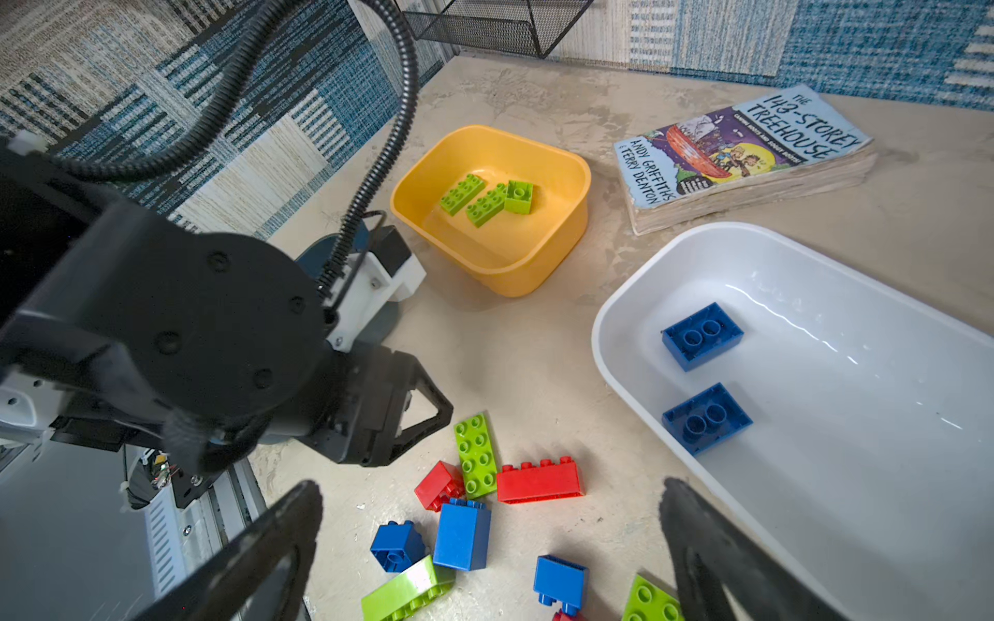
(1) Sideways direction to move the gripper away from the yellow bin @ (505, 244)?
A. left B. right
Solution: A. left
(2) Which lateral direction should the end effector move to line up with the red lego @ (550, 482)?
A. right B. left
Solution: A. right
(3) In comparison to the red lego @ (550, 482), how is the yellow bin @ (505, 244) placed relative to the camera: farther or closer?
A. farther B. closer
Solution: A. farther
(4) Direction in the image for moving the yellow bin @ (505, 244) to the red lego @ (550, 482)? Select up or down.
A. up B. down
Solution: B. down
